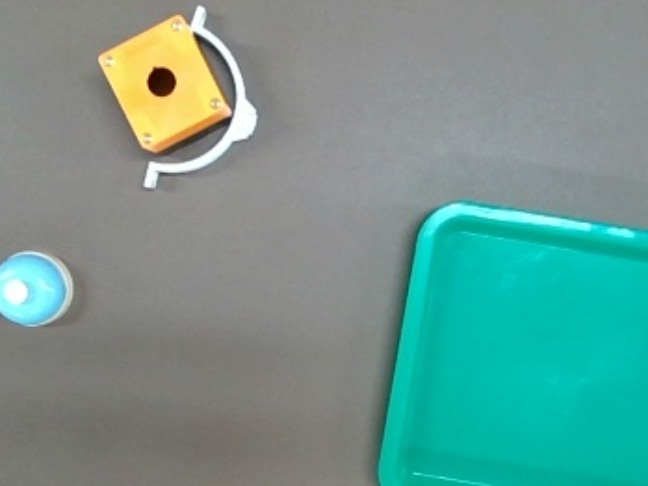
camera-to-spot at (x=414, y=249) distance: 584 mm
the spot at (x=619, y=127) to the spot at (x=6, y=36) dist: 516 mm
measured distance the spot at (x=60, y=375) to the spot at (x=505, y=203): 412 mm
